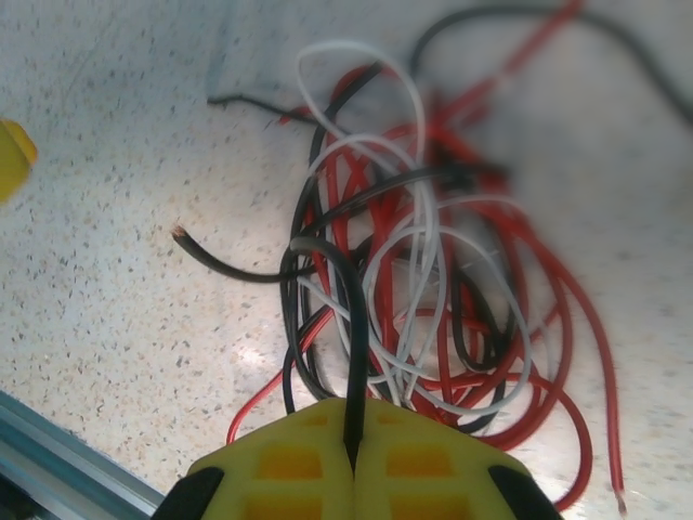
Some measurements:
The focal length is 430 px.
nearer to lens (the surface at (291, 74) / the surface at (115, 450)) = The surface at (291, 74).
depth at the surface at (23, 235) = 23 centimetres.
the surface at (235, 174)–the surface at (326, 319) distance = 8 centimetres.
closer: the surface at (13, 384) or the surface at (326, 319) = The surface at (326, 319).
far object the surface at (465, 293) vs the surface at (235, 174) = The surface at (235, 174).
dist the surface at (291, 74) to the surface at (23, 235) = 17 centimetres.
